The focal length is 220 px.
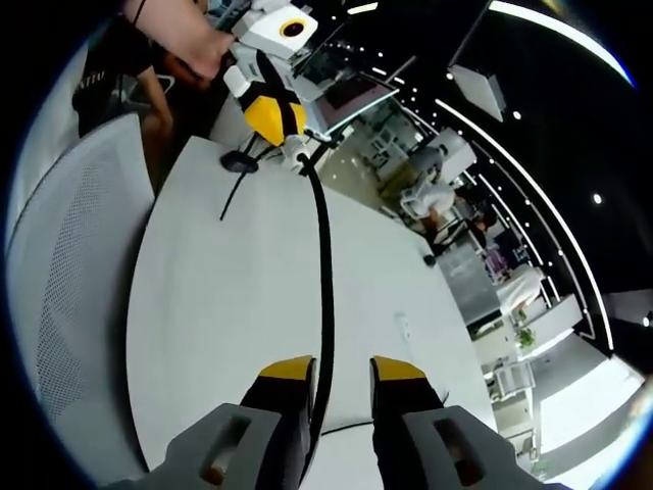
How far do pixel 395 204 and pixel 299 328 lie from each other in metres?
3.52

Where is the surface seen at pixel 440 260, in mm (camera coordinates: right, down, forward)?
(611, 46, 1148)

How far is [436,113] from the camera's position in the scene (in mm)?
4159

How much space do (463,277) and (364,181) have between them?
270.0cm

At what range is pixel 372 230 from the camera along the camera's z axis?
2.418ft

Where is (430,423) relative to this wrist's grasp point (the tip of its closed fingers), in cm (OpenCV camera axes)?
(2.5, -1.0, -8.0)

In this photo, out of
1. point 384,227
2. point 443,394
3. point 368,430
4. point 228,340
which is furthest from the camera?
point 384,227

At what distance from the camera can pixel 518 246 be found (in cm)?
242.9

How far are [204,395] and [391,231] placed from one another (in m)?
0.82

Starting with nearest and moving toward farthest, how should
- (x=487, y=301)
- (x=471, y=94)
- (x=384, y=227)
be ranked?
(x=384, y=227) < (x=487, y=301) < (x=471, y=94)

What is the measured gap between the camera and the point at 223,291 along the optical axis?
289 millimetres

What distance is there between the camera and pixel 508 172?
3818 millimetres

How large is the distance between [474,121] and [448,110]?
31.65 inches

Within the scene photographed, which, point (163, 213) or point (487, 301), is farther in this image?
point (487, 301)

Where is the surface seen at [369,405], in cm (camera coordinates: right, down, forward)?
(6.5, 28.4, 32.4)

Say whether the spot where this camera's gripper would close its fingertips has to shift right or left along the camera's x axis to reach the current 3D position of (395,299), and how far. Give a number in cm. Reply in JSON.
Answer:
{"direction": "right", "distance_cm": 16.7}

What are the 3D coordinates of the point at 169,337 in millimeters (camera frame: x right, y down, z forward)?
(-207, 106, 196)

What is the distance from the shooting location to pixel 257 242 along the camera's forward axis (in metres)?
0.39

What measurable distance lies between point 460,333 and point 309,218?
0.81 m

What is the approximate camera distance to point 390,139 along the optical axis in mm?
3774

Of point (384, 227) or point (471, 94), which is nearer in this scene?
point (384, 227)

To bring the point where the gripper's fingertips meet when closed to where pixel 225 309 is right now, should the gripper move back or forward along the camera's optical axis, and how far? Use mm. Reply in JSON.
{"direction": "forward", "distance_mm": 150}

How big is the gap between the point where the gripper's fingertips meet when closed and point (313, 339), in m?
0.24

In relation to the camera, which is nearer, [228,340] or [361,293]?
[228,340]

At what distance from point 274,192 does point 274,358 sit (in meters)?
0.38

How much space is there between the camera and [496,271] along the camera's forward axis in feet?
8.60

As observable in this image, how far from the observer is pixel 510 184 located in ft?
12.89
